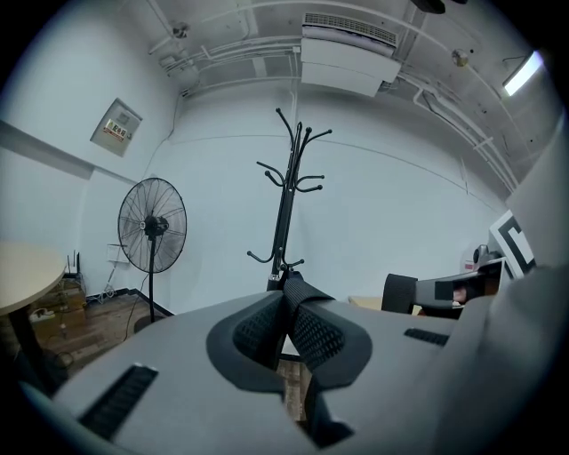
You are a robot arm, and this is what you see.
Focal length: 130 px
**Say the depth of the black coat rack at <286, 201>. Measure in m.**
about 0.579 m

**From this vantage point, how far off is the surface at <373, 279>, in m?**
about 1.067 m

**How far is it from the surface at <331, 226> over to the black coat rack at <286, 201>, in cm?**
about 70.0 cm

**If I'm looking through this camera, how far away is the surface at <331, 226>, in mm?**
about 1144 mm

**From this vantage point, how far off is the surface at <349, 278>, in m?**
about 1.084 m

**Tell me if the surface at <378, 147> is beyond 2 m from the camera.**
no

